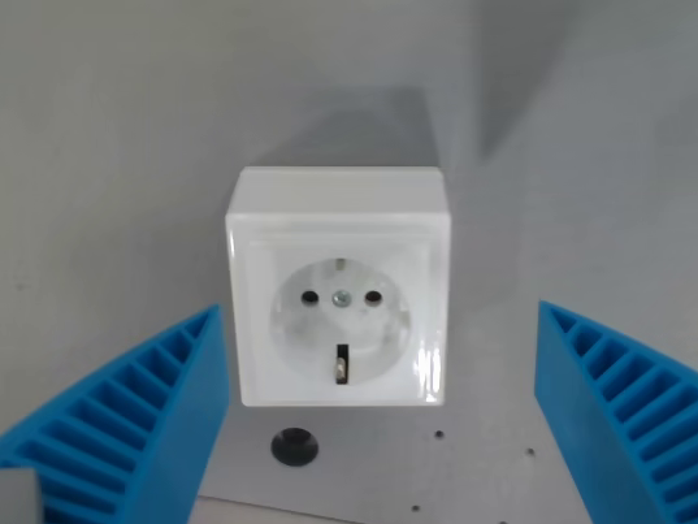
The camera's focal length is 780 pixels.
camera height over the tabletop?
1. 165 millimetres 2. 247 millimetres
2. 247 millimetres
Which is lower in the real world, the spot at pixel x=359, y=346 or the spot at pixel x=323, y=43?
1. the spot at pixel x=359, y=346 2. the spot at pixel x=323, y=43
2. the spot at pixel x=323, y=43
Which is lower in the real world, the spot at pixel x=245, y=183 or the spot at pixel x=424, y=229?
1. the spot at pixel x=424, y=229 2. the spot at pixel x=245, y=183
2. the spot at pixel x=245, y=183
